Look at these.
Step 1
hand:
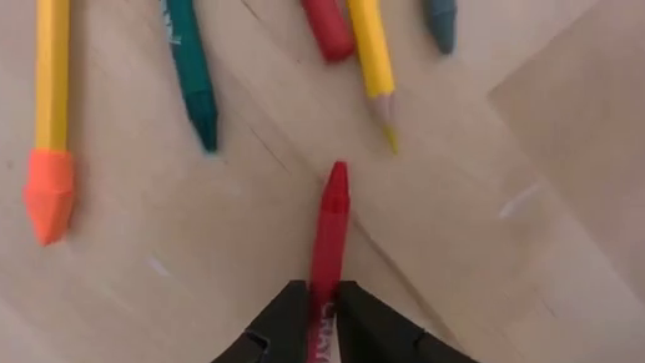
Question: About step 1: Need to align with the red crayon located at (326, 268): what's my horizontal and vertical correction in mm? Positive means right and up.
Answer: (-1, 8)

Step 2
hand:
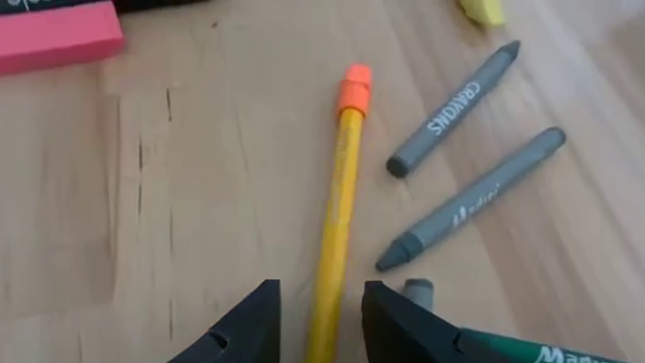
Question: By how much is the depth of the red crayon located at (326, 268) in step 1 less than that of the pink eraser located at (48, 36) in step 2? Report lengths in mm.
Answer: 28

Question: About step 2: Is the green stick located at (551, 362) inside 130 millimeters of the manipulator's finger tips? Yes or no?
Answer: yes

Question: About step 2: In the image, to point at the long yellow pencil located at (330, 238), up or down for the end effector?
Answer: up

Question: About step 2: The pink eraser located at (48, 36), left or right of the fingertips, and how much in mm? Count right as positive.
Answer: -91

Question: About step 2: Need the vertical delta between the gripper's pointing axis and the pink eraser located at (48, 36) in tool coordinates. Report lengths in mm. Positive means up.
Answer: 68

